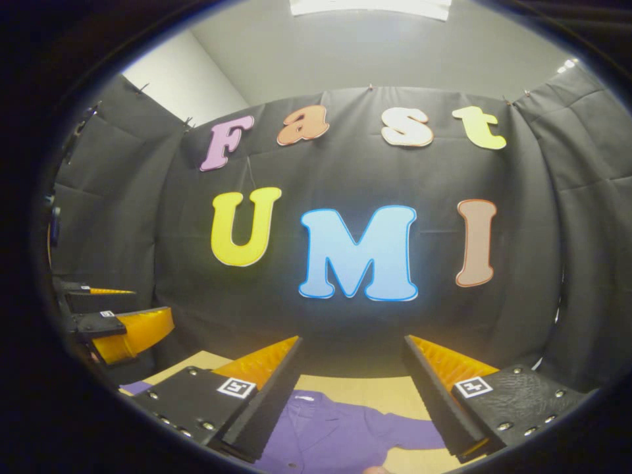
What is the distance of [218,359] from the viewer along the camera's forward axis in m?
0.646

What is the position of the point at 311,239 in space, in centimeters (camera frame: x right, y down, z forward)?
(-1.6, 1.0, 66.2)

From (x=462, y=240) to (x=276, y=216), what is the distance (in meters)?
0.623

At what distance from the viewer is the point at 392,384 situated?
506 millimetres

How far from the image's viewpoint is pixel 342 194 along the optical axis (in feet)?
2.209

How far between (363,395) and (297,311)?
37.8 centimetres

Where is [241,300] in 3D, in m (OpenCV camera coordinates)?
(-0.269, 0.246, 0.681)

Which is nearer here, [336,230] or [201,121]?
[336,230]

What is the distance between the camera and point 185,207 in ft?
2.615

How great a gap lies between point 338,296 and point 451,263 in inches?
14.61

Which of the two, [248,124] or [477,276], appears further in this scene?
[248,124]

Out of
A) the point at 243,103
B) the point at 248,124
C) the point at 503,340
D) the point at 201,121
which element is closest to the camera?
the point at 503,340

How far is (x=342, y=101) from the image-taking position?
0.814 metres

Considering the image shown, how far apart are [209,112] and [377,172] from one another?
2.046 meters

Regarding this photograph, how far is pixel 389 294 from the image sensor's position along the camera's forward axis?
55.9cm

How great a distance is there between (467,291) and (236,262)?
0.786 meters

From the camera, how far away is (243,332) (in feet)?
2.181

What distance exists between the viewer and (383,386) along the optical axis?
1.657 ft

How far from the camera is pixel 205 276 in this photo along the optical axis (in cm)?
71.7

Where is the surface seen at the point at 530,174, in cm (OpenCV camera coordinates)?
(82.3, -30.5, 46.7)

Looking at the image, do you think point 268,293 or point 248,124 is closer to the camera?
point 268,293

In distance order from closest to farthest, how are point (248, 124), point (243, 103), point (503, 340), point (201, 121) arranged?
point (503, 340), point (248, 124), point (201, 121), point (243, 103)

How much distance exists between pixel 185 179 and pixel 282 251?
680 mm
